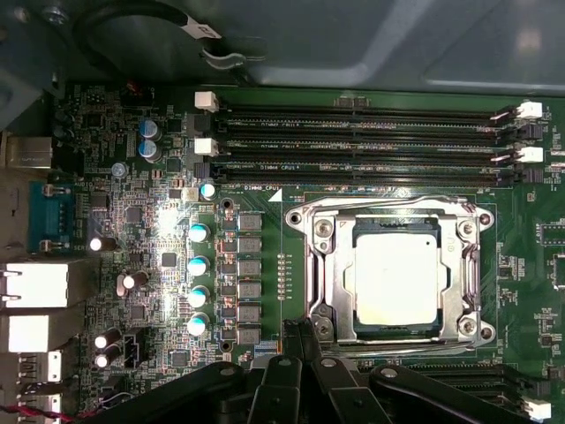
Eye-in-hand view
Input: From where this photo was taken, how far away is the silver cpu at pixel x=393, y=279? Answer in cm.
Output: 16.4 cm
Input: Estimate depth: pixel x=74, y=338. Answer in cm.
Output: 15.7 cm
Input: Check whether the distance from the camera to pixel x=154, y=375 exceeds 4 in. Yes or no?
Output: yes
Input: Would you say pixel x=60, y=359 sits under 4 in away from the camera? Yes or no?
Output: no
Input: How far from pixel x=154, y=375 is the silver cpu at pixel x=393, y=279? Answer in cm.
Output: 12.1 cm
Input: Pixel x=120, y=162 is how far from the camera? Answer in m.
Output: 0.164 m
